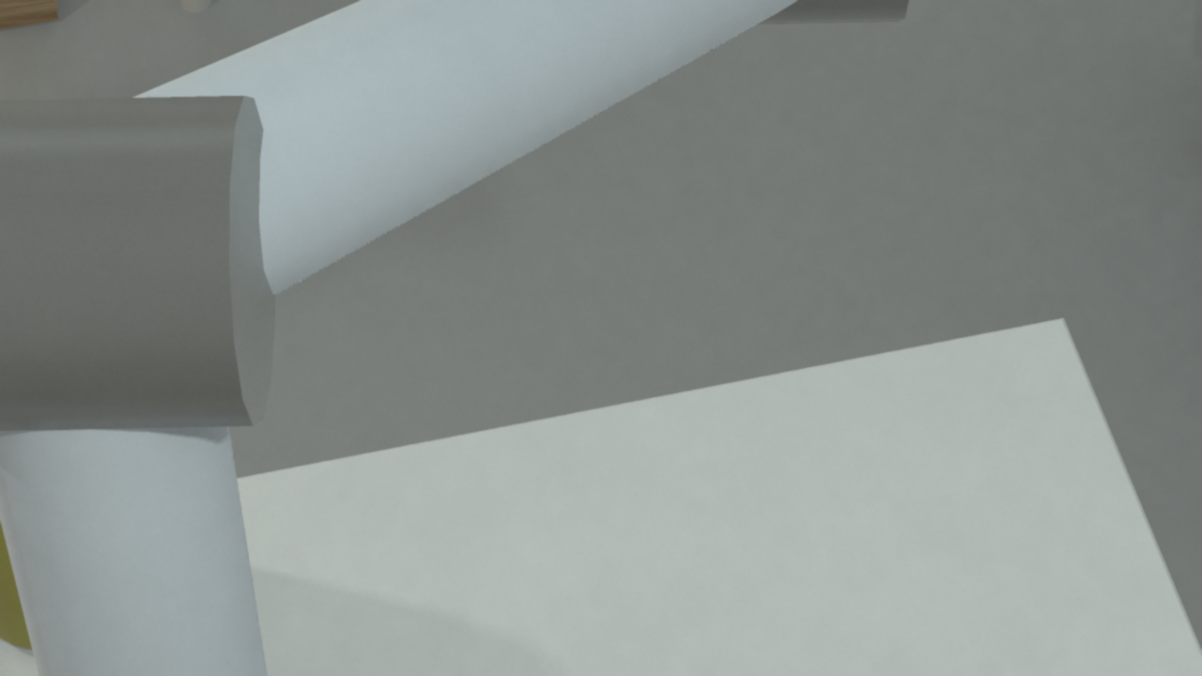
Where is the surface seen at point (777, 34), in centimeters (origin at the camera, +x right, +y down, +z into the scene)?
(16.5, -28.4, 233.6)

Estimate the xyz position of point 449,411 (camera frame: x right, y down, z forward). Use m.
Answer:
(-0.127, 0.062, 2.092)

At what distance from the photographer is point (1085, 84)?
2.30 m

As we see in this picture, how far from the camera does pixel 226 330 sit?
0.47 metres

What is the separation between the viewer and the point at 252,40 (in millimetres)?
2338

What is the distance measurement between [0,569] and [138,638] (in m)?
0.53

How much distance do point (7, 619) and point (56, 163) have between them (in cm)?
64.5

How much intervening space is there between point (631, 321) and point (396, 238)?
22.6cm

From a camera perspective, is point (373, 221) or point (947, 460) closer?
point (373, 221)

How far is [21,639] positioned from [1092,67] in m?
1.46

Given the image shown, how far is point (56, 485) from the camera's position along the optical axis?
51.2cm

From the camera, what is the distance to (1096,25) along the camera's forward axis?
7.671 feet

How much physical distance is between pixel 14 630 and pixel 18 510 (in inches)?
23.25

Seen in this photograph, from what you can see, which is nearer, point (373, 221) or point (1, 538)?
point (373, 221)

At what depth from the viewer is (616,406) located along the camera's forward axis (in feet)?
3.88

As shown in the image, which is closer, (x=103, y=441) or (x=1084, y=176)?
(x=103, y=441)

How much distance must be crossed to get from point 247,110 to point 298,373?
5.343 ft

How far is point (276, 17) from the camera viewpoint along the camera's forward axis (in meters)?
2.35

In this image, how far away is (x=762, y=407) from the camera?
118.1cm

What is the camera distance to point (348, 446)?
2.07 m

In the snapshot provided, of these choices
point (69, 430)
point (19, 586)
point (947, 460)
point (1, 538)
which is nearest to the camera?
point (69, 430)

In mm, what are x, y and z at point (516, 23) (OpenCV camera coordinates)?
(-20, -76, 602)

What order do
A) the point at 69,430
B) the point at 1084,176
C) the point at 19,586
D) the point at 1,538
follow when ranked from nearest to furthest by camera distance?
1. the point at 69,430
2. the point at 19,586
3. the point at 1,538
4. the point at 1084,176
